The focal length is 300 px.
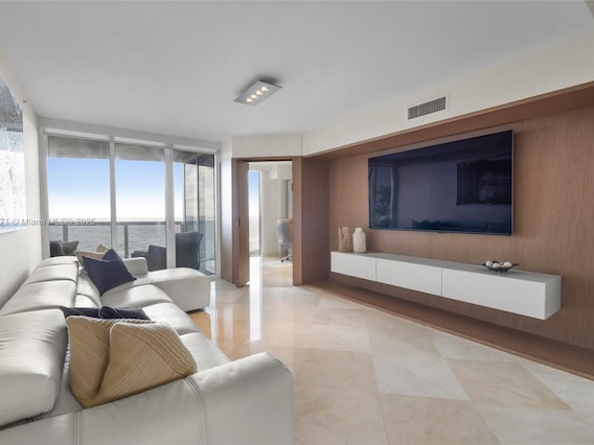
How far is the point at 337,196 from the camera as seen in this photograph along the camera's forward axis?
4.73 meters

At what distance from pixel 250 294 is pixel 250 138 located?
2325 millimetres

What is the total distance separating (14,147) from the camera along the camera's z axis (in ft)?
6.86

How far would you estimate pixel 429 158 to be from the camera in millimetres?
3376

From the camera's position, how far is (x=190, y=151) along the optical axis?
499cm

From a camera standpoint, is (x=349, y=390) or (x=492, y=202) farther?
(x=492, y=202)

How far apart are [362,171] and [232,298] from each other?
2535 mm

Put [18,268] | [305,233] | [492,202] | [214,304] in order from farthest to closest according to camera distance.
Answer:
[305,233] → [214,304] → [492,202] → [18,268]

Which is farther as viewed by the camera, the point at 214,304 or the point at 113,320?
the point at 214,304

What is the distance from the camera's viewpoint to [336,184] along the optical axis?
474 centimetres

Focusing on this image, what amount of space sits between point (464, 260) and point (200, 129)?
3750 millimetres

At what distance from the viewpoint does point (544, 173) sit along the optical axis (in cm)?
264

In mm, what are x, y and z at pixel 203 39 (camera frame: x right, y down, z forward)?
(-627, -1229, 2025)

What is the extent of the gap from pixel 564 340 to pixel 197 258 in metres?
4.71

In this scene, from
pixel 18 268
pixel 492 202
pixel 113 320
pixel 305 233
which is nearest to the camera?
pixel 113 320

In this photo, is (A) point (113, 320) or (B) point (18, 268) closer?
(A) point (113, 320)

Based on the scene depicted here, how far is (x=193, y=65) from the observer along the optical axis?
7.82 feet

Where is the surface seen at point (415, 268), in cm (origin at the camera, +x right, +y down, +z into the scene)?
(127, 50, 325)

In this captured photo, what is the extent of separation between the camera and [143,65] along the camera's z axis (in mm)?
2373

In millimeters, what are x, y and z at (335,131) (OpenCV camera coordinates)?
(503, -1205, 3988)

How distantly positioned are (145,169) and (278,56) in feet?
10.5

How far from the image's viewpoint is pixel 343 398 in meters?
1.93

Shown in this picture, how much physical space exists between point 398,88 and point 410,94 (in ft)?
0.73
